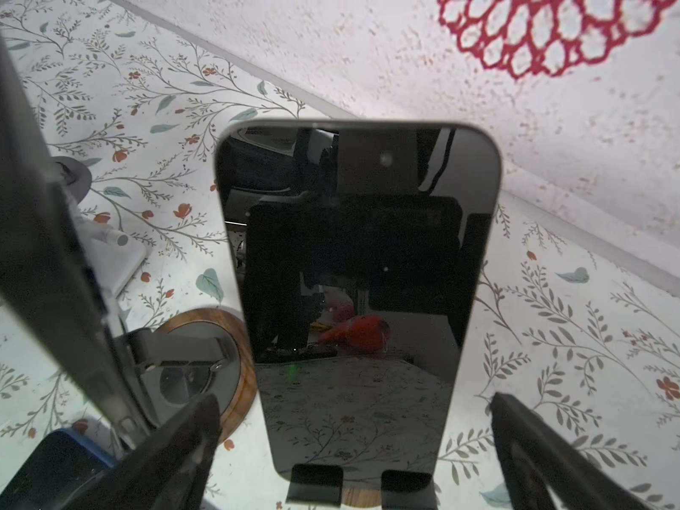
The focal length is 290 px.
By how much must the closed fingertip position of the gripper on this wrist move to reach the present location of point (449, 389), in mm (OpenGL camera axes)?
(35, 3, -5)

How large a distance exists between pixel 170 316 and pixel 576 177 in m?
0.375

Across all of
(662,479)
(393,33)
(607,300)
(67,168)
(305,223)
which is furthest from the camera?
(67,168)

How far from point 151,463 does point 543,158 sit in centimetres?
33.3

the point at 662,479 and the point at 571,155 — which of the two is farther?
the point at 571,155

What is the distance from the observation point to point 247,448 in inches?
7.78

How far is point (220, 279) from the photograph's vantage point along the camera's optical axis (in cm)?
24.9

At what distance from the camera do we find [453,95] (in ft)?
0.883

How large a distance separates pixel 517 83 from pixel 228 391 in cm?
31.8

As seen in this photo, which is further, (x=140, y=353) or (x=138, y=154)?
(x=138, y=154)

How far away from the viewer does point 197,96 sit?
1.136 feet

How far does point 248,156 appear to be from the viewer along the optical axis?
0.068 m

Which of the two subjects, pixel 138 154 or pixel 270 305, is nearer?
pixel 270 305

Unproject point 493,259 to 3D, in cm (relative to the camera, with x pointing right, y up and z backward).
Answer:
(13.6, -0.4, -24.4)

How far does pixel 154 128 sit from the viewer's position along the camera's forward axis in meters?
0.327

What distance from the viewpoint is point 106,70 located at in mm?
372

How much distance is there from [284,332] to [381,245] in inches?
1.67

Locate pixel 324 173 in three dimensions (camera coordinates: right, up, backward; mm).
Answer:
(-3, 18, -68)

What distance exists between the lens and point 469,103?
0.264m

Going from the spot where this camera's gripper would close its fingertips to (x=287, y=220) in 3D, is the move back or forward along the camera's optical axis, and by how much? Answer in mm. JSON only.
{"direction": "back", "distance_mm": 21}

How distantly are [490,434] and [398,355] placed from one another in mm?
154

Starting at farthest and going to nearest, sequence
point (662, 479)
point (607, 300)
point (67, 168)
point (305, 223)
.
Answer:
1. point (67, 168)
2. point (607, 300)
3. point (662, 479)
4. point (305, 223)

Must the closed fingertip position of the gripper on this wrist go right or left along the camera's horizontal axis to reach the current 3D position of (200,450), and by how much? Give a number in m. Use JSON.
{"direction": "left", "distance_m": 0.046}

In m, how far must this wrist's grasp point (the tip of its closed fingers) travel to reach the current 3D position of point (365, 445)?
0.041

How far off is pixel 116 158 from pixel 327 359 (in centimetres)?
33.7

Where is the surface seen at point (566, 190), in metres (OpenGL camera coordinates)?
(0.226, 0.060, -0.268)

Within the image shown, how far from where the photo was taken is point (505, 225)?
0.258m
